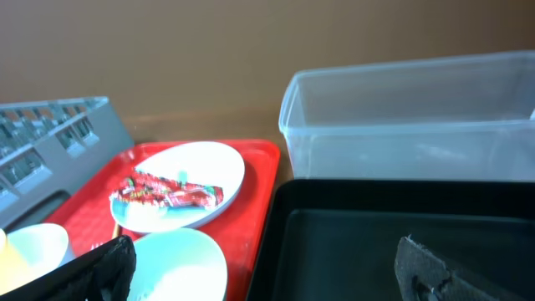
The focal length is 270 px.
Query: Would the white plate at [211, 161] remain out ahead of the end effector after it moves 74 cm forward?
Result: no
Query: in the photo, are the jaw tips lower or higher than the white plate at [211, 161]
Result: The jaw tips are lower in the photo.
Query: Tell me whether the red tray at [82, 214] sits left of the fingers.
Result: yes
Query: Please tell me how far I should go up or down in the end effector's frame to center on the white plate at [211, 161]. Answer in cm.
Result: The gripper should go 12.0 cm down.
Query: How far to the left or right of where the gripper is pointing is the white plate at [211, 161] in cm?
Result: About 8.5 cm to the left.
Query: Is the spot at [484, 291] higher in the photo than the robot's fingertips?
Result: No.
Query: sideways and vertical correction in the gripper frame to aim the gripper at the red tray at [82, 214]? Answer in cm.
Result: You'd move 25.9 cm to the left and 16.9 cm down.
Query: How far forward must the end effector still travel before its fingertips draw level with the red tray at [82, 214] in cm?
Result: The red tray at [82, 214] is 23.3 cm ahead.
